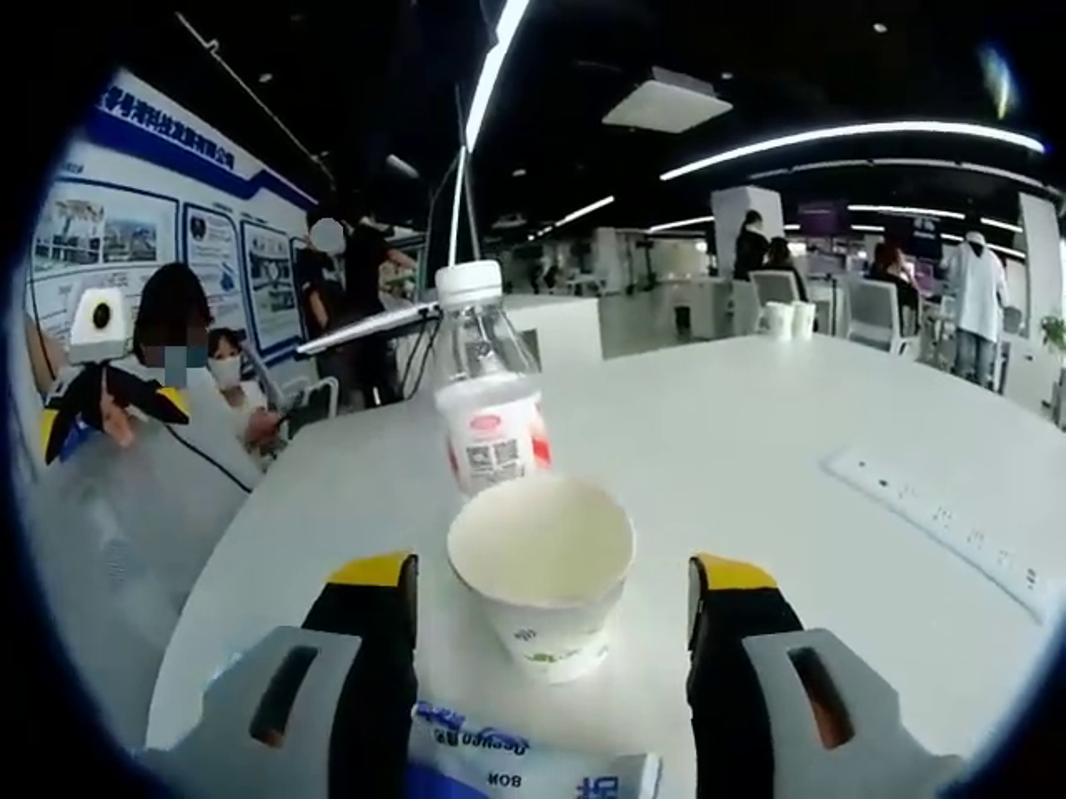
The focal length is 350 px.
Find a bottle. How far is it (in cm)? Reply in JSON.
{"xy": [487, 395], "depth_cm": 15.9}
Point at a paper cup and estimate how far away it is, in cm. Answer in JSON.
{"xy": [542, 545], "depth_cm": 11.9}
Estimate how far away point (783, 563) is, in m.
0.166
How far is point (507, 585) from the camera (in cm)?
10.0
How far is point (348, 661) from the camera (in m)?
0.048
